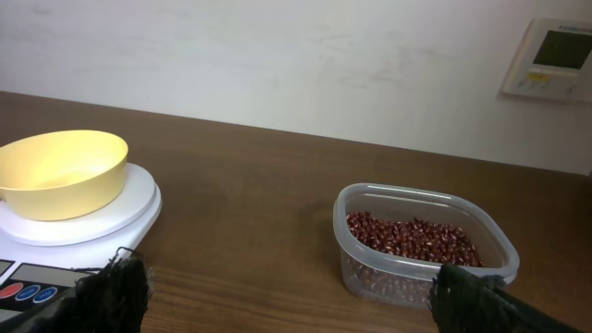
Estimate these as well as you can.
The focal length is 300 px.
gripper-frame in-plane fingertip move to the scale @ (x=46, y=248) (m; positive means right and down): -0.226, 0.110
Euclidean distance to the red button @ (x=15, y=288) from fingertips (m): 0.275
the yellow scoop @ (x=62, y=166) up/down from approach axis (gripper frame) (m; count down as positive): 0.071
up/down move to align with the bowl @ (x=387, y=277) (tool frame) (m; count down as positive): 0.125
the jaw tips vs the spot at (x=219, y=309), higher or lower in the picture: higher
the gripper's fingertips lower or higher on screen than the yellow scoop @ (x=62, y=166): lower
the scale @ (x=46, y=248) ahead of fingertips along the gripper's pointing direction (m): 0.142
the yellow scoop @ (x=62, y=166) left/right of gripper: left
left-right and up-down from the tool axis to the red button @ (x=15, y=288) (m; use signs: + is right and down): -0.225, 0.119
